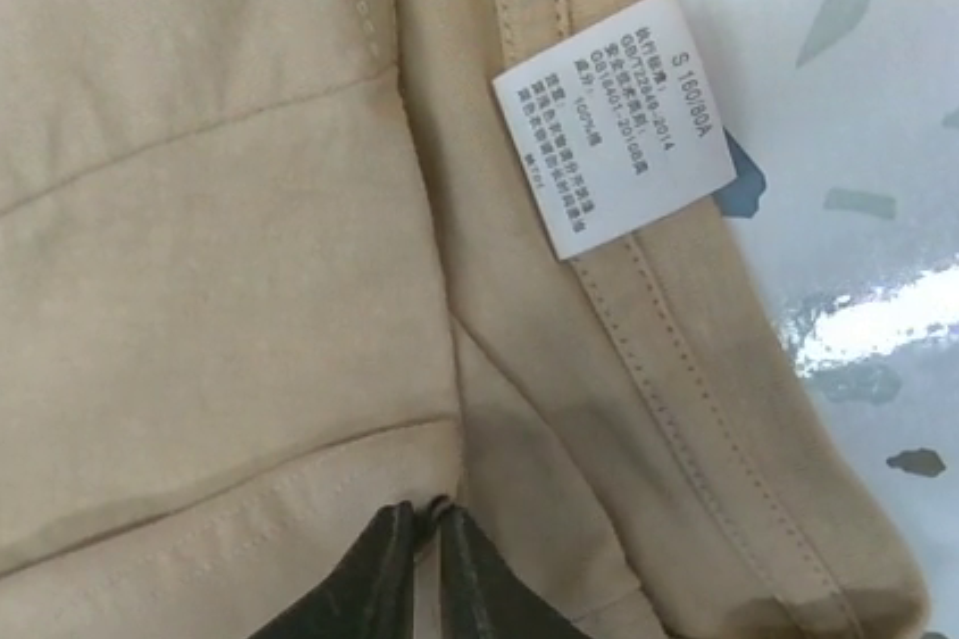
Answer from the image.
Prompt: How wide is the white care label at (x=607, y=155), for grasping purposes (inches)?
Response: 1.2

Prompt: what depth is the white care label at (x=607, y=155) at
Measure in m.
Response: 0.138

